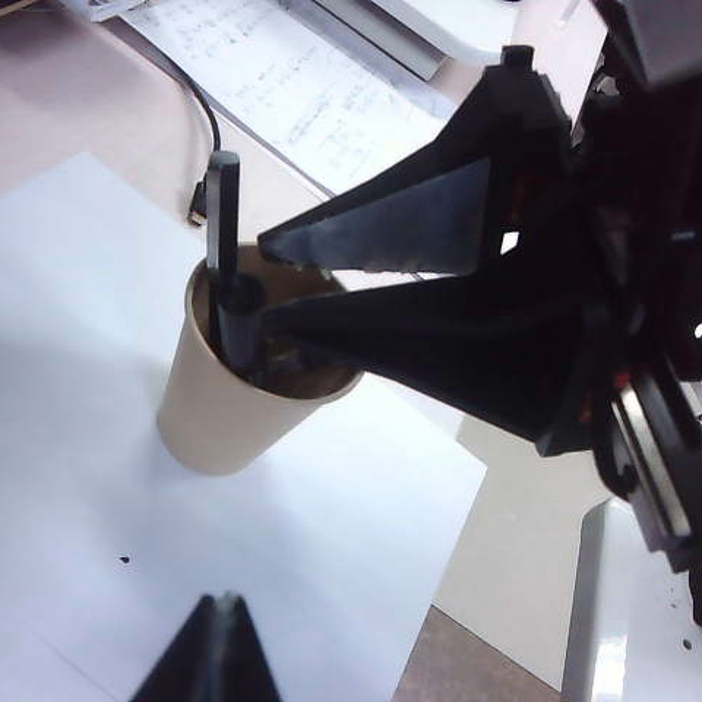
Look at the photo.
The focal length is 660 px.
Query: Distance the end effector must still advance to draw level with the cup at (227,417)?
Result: 14.3 centimeters
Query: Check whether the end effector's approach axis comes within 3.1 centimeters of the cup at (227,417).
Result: nope
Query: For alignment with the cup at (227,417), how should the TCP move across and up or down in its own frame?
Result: 1.6 centimeters left, 6.4 centimeters down
